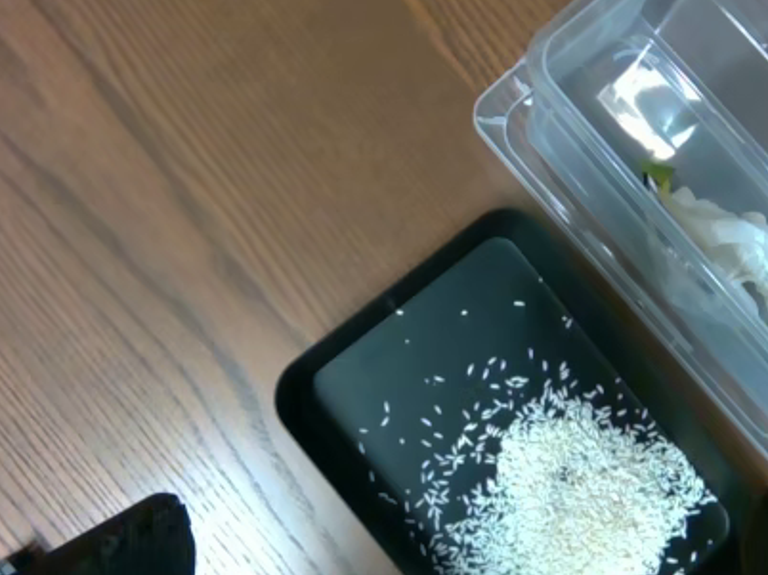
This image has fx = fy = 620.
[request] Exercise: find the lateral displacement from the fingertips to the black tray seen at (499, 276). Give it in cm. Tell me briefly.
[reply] 2.3 cm to the right.
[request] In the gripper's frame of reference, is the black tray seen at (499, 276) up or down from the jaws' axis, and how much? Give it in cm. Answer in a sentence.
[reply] Shift 8.8 cm down.
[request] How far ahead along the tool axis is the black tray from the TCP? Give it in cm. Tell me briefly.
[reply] Roughly 29.9 cm.
